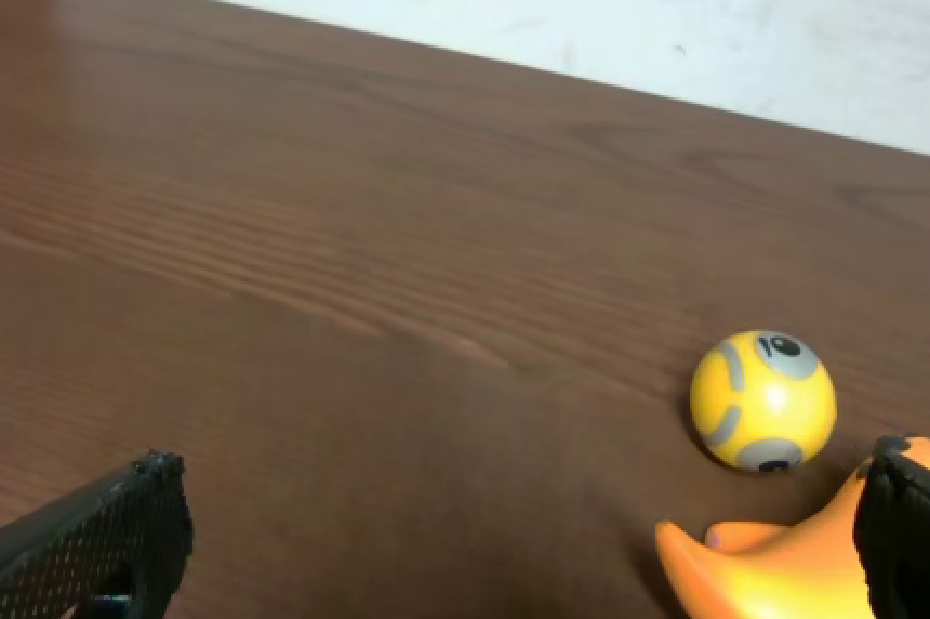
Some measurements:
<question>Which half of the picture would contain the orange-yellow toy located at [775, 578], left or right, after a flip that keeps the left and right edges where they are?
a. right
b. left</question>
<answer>a.</answer>
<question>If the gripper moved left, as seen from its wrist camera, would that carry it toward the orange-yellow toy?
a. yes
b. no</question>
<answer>b.</answer>
